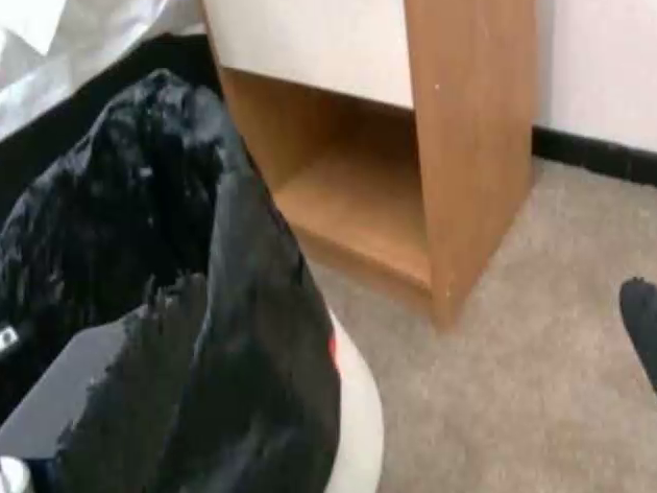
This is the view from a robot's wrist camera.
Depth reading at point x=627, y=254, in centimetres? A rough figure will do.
77 cm
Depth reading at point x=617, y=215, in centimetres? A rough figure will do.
82 cm
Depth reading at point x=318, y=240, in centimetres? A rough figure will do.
89 cm
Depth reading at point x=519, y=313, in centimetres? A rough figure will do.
75 cm
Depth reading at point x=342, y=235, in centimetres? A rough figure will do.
85 cm
